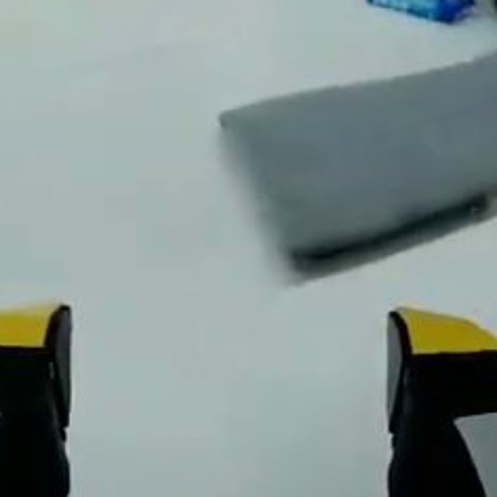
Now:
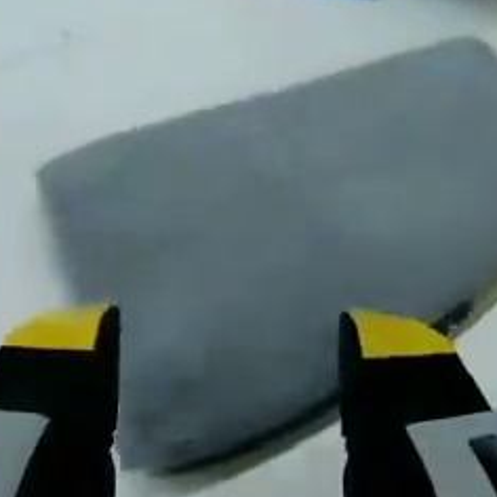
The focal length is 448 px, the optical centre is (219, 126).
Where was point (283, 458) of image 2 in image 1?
[374, 262]
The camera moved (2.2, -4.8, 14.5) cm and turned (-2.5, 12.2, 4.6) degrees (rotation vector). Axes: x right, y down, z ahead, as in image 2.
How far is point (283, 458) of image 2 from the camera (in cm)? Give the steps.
Same point in image 1: (374, 262)
Lens distortion: too large to triangulate
Estimated depth ≈ 12.0 cm
